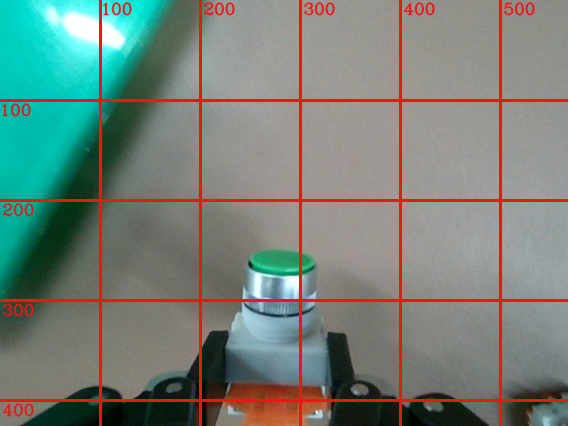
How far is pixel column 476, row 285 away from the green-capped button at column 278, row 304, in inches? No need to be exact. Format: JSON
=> {"result_in": 5}
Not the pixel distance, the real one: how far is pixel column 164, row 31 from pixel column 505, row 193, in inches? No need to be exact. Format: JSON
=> {"result_in": 8}
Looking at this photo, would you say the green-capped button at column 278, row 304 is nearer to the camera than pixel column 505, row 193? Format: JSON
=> {"result": true}
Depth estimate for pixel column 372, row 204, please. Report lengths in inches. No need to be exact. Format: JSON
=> {"result_in": 9}
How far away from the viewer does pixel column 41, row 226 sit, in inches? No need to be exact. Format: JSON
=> {"result_in": 9}
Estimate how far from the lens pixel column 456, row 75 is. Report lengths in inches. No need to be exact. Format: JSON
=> {"result_in": 8}
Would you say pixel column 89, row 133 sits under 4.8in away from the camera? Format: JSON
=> {"result": false}
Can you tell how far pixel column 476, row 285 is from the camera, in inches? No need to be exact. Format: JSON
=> {"result_in": 8}
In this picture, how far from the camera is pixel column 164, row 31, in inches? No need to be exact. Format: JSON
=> {"result_in": 9}
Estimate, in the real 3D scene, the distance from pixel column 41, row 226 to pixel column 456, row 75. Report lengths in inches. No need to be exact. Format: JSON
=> {"result_in": 9}
